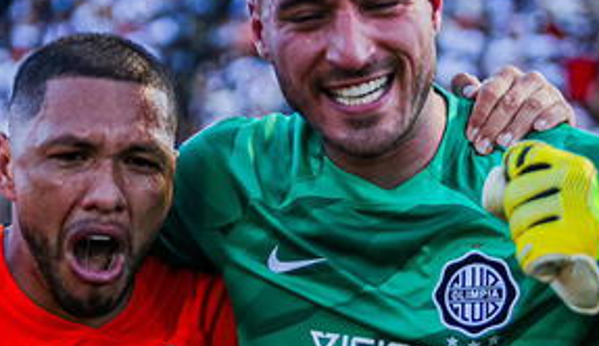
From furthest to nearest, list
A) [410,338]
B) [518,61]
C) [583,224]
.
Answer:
[518,61] > [410,338] > [583,224]

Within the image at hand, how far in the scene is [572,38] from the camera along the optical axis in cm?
1844

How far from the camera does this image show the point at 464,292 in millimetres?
2726

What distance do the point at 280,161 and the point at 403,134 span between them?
386 mm

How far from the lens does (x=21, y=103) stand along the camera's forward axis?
121 inches

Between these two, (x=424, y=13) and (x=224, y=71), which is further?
(x=224, y=71)

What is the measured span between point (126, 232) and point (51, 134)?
0.95ft

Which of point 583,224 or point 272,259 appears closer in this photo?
point 583,224

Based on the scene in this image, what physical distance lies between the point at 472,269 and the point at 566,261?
0.57 meters

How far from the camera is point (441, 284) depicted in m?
2.75

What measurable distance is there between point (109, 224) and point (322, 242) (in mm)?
496

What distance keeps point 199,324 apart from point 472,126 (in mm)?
825

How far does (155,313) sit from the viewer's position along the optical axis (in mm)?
3069

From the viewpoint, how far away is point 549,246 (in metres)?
2.14

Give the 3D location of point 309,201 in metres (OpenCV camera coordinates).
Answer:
(0.02, 0.07, 2.95)

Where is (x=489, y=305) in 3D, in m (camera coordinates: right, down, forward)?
(0.41, 0.28, 2.71)

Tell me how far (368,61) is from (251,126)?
0.58 metres

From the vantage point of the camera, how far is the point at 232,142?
322cm

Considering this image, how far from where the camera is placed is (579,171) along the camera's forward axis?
2195 millimetres

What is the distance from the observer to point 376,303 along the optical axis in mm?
2782

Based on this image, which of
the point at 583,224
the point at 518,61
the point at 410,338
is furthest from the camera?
the point at 518,61

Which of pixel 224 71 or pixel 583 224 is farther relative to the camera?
pixel 224 71

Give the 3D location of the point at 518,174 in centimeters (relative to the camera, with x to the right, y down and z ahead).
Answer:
(39, 0, 226)
